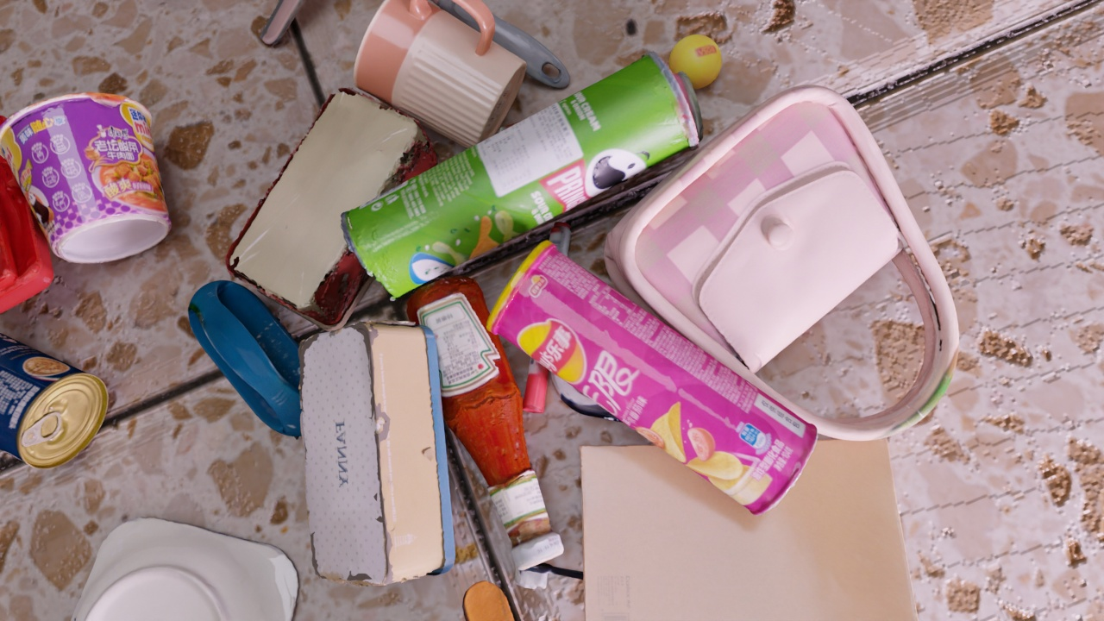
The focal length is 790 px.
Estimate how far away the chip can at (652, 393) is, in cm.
50.9
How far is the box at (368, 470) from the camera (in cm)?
53.0
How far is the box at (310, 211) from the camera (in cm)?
59.7
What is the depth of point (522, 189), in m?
0.500
